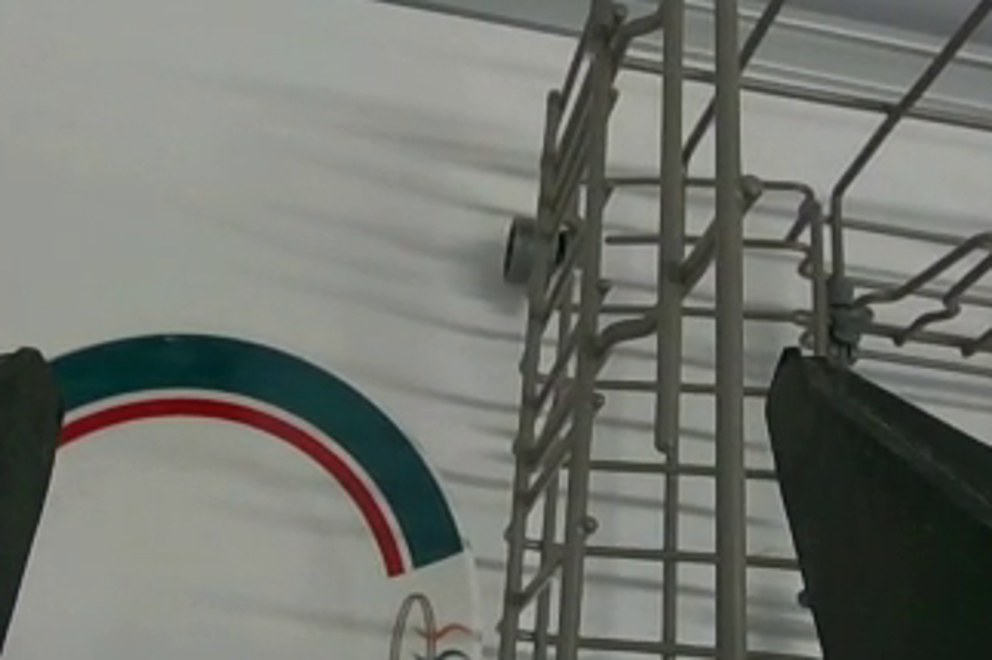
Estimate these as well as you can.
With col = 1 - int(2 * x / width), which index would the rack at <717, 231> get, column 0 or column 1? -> column 0
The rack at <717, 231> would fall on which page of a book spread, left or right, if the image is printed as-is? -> right
